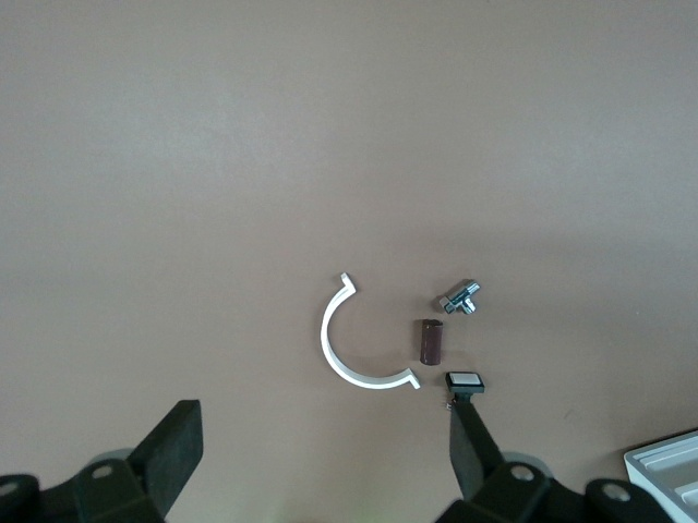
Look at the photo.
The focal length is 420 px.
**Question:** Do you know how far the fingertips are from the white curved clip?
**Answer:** 43.0 centimetres.

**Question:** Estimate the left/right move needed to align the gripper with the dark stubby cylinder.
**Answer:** Right: 12.2 centimetres.

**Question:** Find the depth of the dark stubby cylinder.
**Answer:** 59.6 centimetres.

